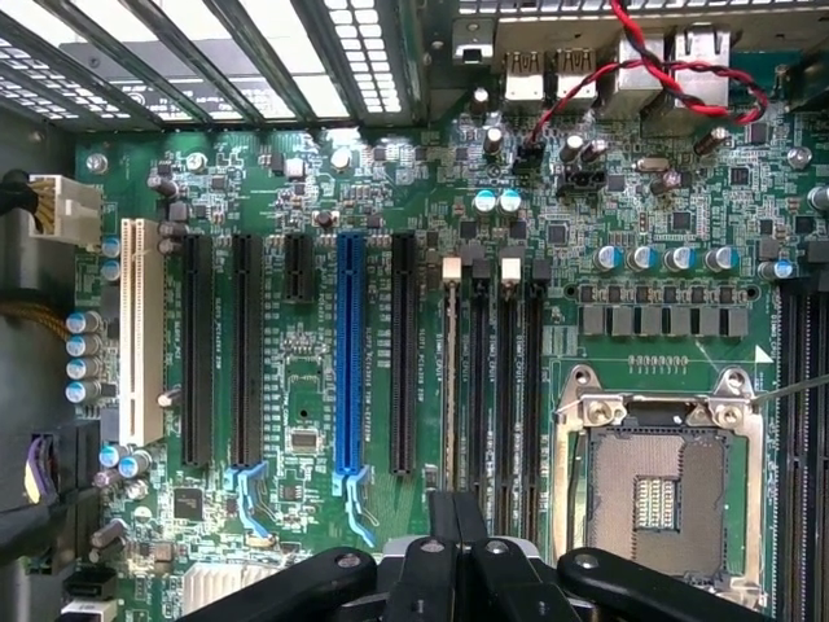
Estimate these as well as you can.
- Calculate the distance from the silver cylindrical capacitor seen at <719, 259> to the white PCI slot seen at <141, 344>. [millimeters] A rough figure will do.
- A straight line from the silver cylindrical capacitor seen at <719, 259> to the white PCI slot seen at <141, 344> would be 214 mm long.
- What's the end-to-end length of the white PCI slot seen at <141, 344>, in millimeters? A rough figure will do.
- The object referred to as the white PCI slot seen at <141, 344> is roughly 84 mm long.
